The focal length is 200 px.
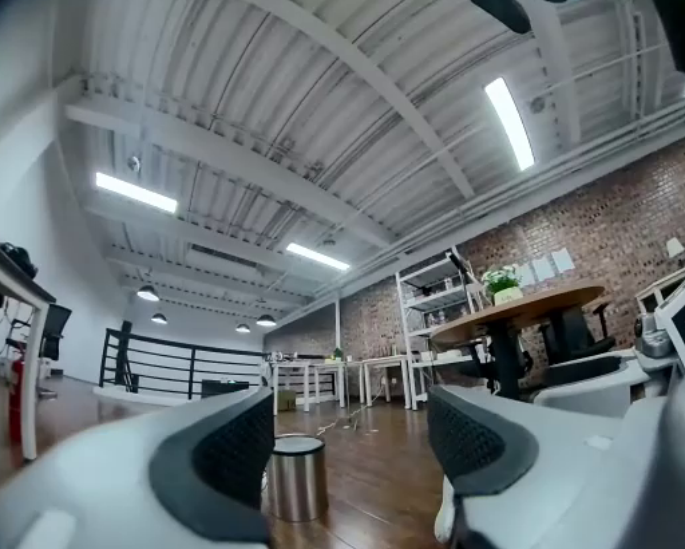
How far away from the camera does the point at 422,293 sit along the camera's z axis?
269.1 centimetres

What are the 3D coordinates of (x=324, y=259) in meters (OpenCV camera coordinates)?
(-0.305, -0.262, 3.381)

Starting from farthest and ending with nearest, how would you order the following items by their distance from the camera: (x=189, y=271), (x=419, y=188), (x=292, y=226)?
(x=189, y=271), (x=292, y=226), (x=419, y=188)

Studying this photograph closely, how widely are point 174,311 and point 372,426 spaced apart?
21.485 feet

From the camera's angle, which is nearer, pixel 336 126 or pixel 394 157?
pixel 336 126

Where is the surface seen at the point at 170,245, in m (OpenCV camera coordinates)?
(-3.605, -0.660, 3.538)

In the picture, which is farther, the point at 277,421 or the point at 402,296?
the point at 402,296

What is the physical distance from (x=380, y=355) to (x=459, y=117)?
3.896m

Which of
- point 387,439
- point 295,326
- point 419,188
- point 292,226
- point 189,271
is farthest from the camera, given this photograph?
point 295,326

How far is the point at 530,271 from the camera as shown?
2055mm

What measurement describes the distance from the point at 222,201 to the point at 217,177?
0.460m

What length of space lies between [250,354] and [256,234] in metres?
2.213

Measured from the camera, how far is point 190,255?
3419 millimetres

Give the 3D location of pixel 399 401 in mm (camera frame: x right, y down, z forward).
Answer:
(938, 2119, 2896)

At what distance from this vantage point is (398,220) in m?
3.475

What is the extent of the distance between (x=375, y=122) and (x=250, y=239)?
9.546 feet

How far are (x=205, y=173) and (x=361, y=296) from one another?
368.4cm

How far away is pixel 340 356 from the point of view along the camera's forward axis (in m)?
3.515

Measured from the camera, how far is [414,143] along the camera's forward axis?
7.219 ft

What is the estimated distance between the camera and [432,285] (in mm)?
3148

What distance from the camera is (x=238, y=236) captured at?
359.9 cm

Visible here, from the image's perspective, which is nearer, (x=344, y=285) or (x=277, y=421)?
(x=277, y=421)

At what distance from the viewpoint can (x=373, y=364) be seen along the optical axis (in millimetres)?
3093
